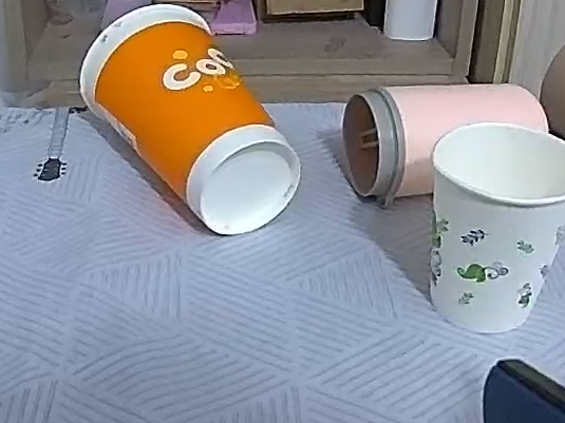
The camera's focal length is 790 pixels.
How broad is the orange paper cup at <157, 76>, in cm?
6.9
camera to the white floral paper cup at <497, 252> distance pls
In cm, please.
32.6
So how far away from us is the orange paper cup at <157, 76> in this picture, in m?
0.432
